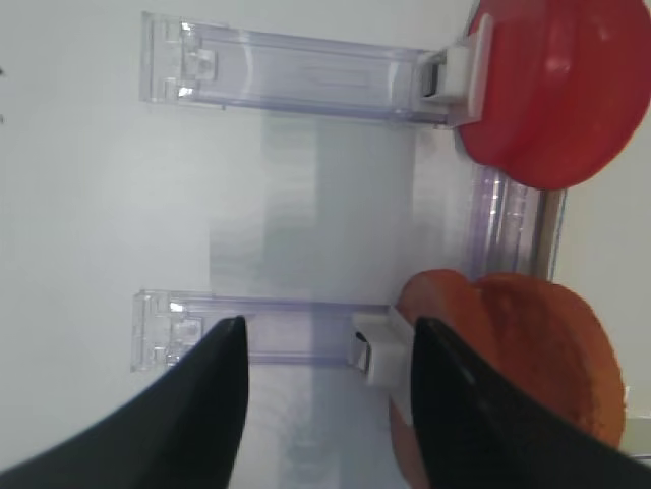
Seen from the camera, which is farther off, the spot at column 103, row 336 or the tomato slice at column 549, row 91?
spot at column 103, row 336
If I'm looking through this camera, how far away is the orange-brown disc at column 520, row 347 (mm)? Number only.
208
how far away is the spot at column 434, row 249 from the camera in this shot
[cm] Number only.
26.1
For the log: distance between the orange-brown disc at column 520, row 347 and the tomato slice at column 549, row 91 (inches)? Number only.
4.1
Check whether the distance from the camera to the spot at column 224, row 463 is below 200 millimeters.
Yes.
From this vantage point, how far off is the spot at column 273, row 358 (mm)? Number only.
254
